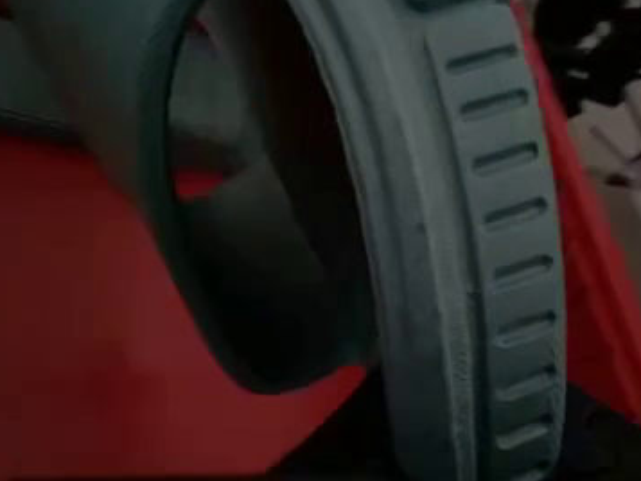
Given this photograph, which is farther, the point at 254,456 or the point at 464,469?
the point at 254,456

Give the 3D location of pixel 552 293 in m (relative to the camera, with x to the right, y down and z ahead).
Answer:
(0.025, 0.006, 0.061)

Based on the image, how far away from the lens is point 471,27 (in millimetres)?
60

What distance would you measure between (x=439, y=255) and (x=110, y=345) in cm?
35.0

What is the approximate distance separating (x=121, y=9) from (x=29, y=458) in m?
0.298

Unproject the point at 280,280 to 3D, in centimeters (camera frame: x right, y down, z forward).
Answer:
(-1.0, 1.1, 15.6)

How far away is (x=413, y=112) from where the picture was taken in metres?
0.060

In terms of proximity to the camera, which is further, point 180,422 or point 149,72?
point 180,422

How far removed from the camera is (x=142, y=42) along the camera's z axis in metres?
0.101

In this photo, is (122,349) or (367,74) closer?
(367,74)

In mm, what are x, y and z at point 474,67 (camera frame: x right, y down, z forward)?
(16, -18, 60)

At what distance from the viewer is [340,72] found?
0.208 ft

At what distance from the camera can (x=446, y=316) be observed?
0.060 m

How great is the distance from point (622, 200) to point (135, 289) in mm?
1872

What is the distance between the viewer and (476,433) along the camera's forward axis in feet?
0.203

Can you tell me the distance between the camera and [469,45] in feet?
0.198

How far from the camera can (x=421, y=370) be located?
2.44 inches

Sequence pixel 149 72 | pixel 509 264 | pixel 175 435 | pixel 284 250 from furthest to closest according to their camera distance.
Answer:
pixel 175 435
pixel 284 250
pixel 149 72
pixel 509 264

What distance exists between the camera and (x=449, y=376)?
60 millimetres

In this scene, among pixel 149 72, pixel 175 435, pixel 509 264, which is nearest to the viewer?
pixel 509 264

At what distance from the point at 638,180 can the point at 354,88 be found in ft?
7.172

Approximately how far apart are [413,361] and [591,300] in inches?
9.30
